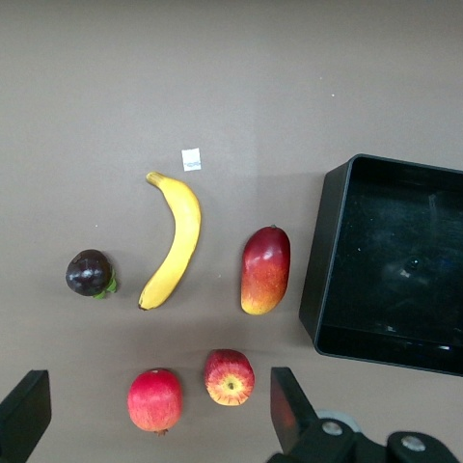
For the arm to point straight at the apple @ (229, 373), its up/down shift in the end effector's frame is 5.7 inches down.
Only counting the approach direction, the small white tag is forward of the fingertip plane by 14.7 inches.
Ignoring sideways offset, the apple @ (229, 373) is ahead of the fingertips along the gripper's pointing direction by 12.1 inches.
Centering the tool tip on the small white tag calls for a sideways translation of 0.6 inches right.
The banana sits 13.7 inches from the gripper's fingertips.
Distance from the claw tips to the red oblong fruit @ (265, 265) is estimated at 13.2 inches.
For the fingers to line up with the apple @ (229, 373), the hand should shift 2.6 inches right.
